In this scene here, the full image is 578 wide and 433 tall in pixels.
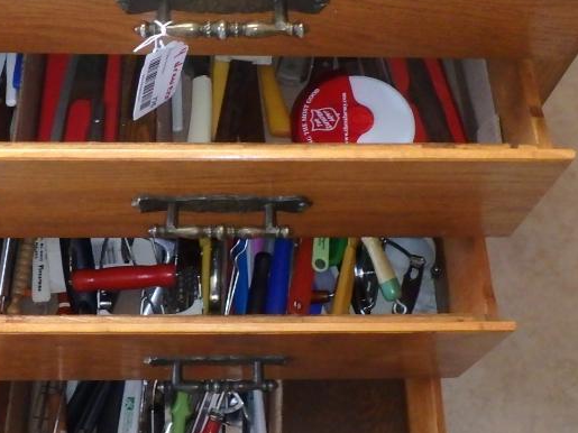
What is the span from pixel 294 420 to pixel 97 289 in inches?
9.9

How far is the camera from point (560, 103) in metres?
1.38

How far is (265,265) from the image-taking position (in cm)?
95

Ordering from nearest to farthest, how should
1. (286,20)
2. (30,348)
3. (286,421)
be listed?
1. (286,20)
2. (30,348)
3. (286,421)

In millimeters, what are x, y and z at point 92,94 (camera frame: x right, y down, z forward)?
(-179, -111, 889)

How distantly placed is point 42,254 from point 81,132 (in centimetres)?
14

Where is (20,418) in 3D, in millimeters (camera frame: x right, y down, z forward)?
(-261, 196, 963)

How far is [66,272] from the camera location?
0.94 meters

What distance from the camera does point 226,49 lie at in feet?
2.33

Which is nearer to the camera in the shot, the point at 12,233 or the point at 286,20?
the point at 286,20

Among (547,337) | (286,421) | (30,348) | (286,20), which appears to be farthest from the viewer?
(547,337)

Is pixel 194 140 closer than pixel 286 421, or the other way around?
pixel 194 140

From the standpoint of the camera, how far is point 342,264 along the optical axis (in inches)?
37.4

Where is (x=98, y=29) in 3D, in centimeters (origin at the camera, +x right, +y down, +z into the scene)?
(-13, -13, 67)

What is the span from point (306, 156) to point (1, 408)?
1.44ft

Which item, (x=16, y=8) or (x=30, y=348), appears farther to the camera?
(x=30, y=348)

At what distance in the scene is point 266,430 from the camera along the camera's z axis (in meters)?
0.98

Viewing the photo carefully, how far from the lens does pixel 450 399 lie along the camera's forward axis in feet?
3.87

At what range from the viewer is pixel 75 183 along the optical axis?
708 millimetres

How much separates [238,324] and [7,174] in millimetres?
207

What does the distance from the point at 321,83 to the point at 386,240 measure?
191mm

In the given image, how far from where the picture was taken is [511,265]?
127 cm

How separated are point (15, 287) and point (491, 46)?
0.48 meters
